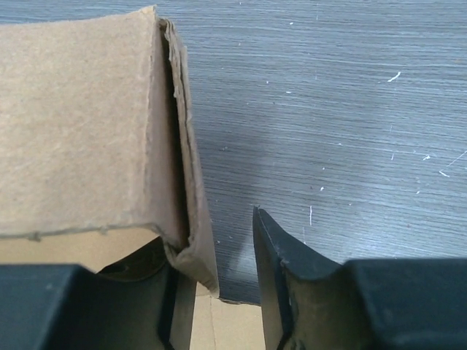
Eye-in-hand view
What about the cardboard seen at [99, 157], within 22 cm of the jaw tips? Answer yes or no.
Yes.
